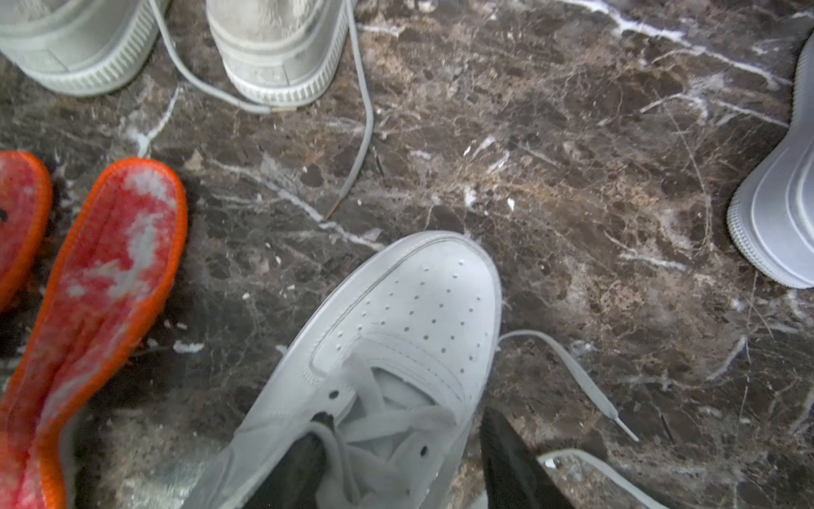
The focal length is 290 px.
<question>If you crop this photo from the top edge downward, is the shoelace near (255, 108) the last of the two to be cut away, compared with the shoe near (386, 363)?</question>
<answer>No.</answer>
<question>If the items were numbered upward starting from the bottom of the picture, which of the shoe near (386, 363) or the shoelace near (255, 108) gets the larger number?</question>
<answer>The shoelace.</answer>
<question>If the robot grabbed the shoelace near (255, 108) when it meant to grab the shoe near (386, 363), did it err to the left or right?</question>
<answer>Left.</answer>
<question>A lid slides in horizontally and hides the shoelace near (255, 108) only after hiding the shoe near (386, 363). From which side of the image does it enter: right or left?</question>
<answer>Right.</answer>
